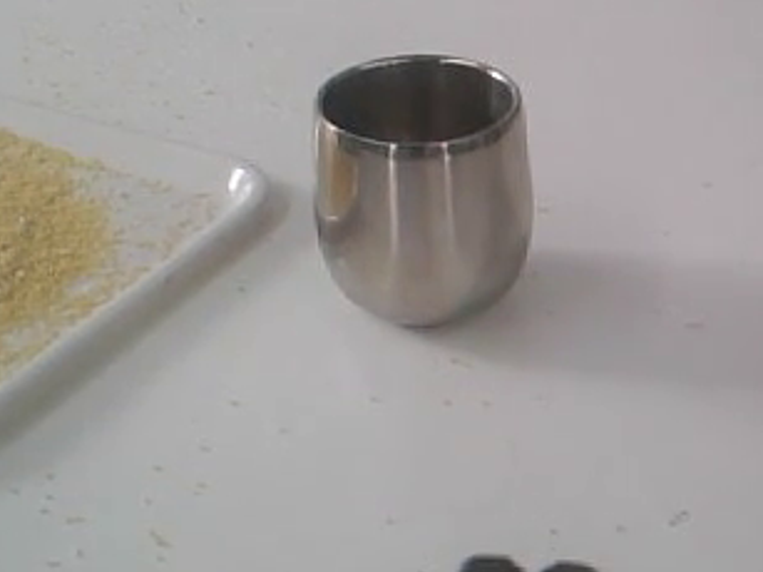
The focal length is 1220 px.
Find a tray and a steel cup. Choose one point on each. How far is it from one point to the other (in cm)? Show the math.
Tray: at (113, 312), depth ~ 45.9 cm
Steel cup: at (418, 192), depth ~ 41.9 cm
Offset across the image ~ 12.4 cm
Depth offset = 45.9 - 41.9 = 4.0 cm
Total distance = sqrt(offset across the image**2 + depth offset**2) = sqrt(12.4**2 + 4.0**2) = 13.0 cm
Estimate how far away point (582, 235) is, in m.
0.519
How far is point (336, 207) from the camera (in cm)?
42.7
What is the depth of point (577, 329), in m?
0.462
